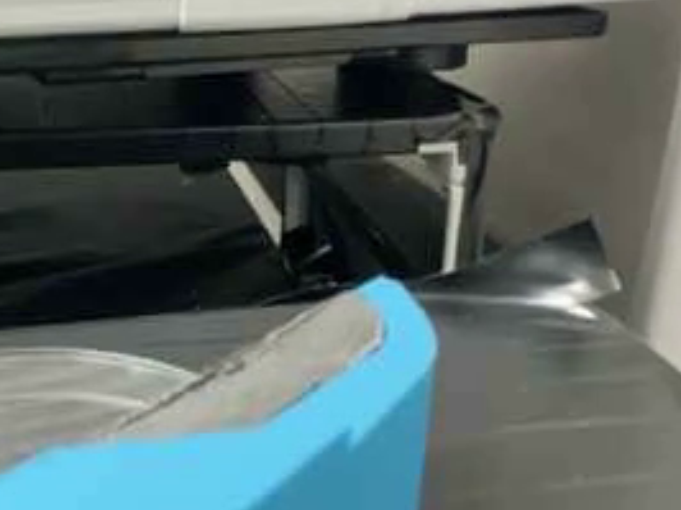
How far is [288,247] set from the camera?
72.2 cm

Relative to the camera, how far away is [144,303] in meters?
0.675

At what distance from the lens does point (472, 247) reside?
0.427 metres

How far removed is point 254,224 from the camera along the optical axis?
2.604 feet

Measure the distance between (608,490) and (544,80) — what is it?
0.363 metres

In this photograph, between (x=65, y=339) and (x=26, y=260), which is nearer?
(x=65, y=339)

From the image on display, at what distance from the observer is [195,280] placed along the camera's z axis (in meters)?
0.708

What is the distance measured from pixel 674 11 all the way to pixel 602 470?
0.288m

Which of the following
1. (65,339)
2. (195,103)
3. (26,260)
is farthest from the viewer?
(26,260)

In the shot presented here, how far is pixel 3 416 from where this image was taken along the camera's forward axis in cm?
19.8

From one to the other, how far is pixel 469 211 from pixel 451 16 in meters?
0.070

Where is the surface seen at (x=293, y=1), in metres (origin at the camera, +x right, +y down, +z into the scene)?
(-0.015, -0.079, 0.355)

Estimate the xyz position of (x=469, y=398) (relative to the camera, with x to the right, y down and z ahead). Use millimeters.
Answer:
(23, 25, 209)

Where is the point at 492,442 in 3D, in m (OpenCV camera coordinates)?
(0.025, 0.031, 0.196)

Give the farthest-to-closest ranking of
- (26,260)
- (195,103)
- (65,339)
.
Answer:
(26,260)
(195,103)
(65,339)

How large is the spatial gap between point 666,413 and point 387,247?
0.323 metres

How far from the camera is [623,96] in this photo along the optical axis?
1.546ft

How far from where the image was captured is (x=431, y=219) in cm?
53.7

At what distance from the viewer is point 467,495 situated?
18.0cm

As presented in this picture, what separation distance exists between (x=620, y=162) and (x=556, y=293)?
9.45 inches
